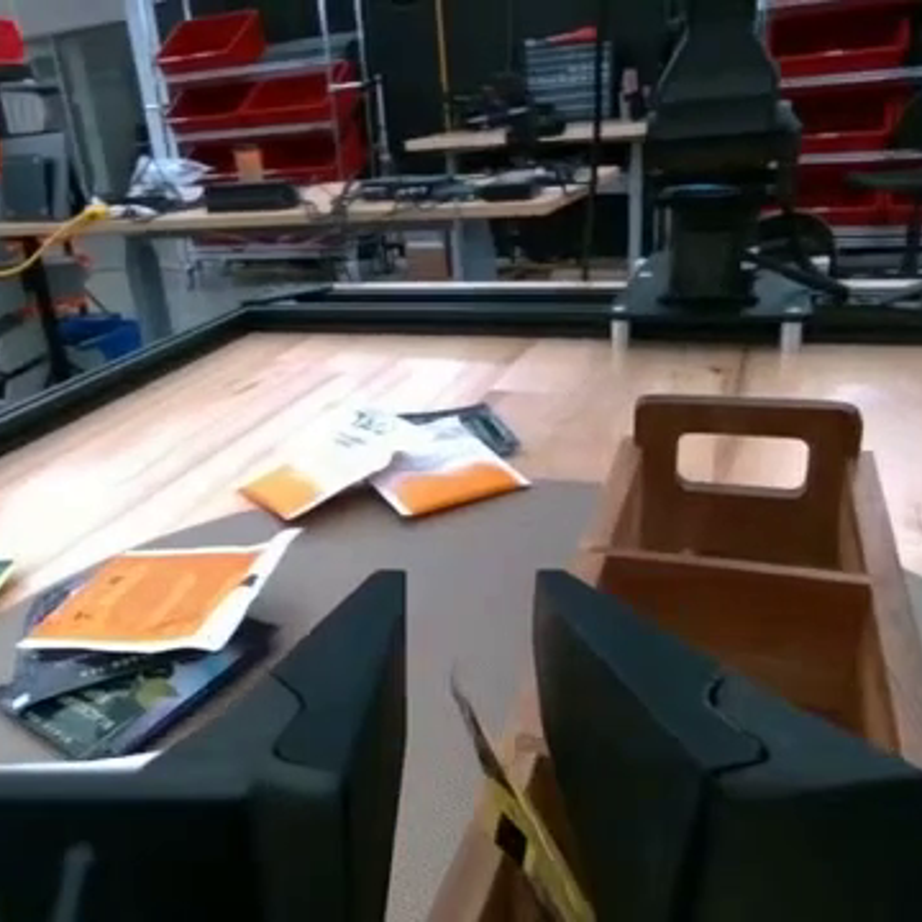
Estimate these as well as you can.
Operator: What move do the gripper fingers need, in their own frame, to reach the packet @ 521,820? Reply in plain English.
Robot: 1.1 centimetres right, 5.1 centimetres down and 1.7 centimetres forward in the hand's frame.
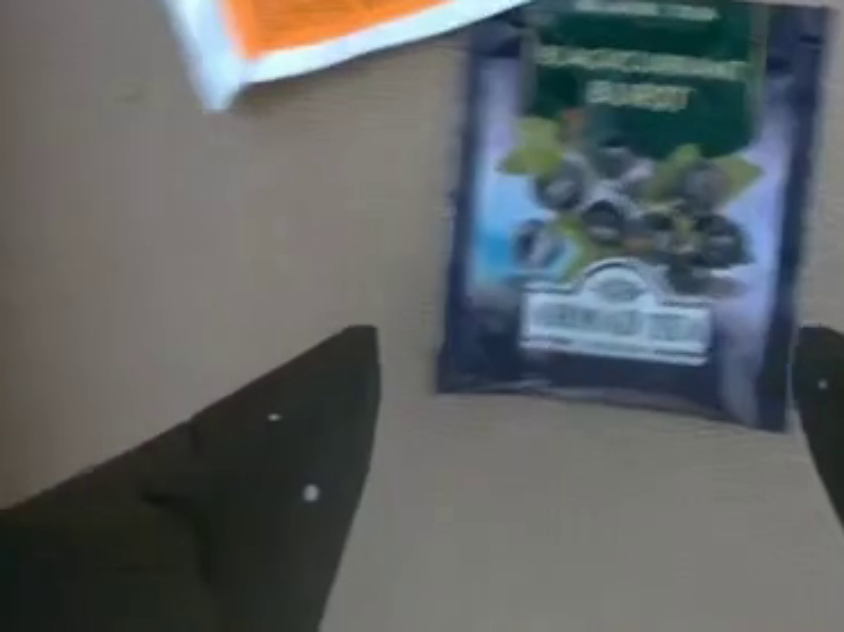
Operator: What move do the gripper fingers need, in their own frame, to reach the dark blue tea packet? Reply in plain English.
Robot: 0.9 centimetres right, 1.2 centimetres up and 2.9 centimetres forward in the hand's frame.
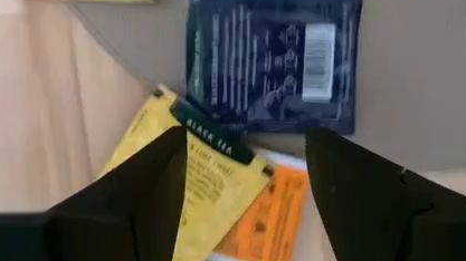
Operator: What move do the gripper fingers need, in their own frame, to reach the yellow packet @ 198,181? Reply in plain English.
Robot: 1.8 centimetres left, 4.3 centimetres down and 4.2 centimetres forward in the hand's frame.
